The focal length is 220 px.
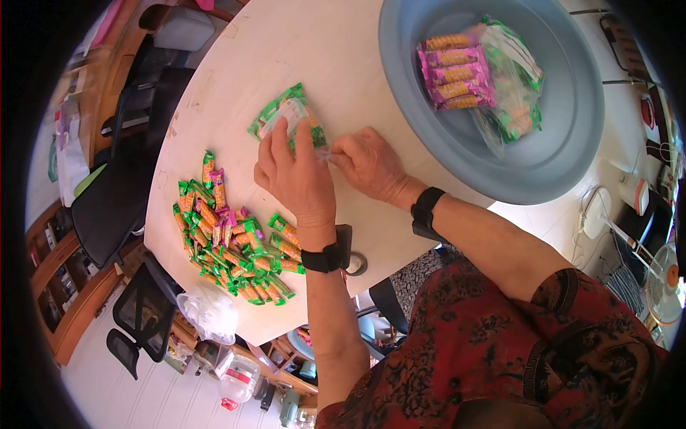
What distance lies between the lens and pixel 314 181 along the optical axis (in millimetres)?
255

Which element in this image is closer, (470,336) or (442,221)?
(470,336)

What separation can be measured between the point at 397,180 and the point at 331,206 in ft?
0.325

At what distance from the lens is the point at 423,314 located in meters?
0.329

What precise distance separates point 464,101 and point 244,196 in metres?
0.418

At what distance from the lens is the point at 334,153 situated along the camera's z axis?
0.279 meters

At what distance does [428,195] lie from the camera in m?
0.279

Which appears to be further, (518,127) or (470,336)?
(518,127)

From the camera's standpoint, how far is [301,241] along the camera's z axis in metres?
0.297

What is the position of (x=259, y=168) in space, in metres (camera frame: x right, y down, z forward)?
(-0.127, -0.075, 0.252)

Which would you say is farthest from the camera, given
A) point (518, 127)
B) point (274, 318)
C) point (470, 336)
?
point (274, 318)

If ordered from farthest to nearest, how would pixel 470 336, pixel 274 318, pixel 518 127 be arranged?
pixel 274 318, pixel 518 127, pixel 470 336

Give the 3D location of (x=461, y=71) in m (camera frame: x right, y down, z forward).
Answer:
(0.135, -0.204, 0.211)

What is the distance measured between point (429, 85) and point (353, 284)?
393mm

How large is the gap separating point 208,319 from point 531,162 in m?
0.827

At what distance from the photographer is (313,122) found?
27.0 cm

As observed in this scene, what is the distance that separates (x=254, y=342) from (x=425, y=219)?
71.4 centimetres

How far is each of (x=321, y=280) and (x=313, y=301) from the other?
35 mm

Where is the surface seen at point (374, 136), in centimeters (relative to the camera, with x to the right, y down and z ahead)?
(2.2, -12.9, 29.6)

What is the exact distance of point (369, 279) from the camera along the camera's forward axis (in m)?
0.449

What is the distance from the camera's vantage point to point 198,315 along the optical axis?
18.53 inches

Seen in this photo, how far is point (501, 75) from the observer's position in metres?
0.201
